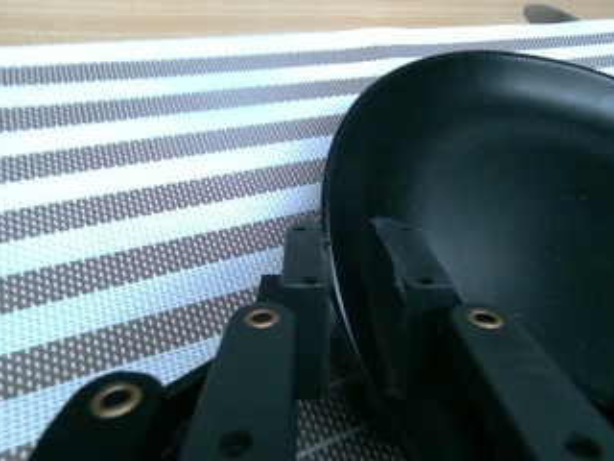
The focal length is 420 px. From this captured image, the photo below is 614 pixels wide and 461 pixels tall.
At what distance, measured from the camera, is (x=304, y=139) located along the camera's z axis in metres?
0.17

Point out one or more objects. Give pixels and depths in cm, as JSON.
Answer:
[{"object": "plate", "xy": [555, 214], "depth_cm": 16.1}]

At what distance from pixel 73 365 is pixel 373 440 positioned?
7.8 cm

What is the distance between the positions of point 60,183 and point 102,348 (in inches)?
2.29

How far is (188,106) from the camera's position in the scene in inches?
6.44

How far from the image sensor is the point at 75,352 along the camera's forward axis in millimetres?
105

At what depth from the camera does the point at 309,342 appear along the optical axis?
2.96 inches

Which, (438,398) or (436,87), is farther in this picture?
(436,87)

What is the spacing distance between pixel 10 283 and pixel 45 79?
86 mm

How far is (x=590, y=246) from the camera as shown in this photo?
0.15 m

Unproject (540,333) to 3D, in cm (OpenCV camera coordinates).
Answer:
(6.6, 2.9, 11.7)

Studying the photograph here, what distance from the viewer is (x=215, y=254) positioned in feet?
0.42

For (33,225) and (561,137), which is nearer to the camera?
(33,225)

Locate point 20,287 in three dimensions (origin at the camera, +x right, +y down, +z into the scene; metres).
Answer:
(-0.077, 0.015, 0.112)

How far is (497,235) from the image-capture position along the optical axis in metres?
0.14

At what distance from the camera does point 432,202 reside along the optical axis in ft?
0.48

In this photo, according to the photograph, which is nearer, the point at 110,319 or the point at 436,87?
the point at 110,319

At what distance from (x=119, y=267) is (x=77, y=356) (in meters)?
0.03
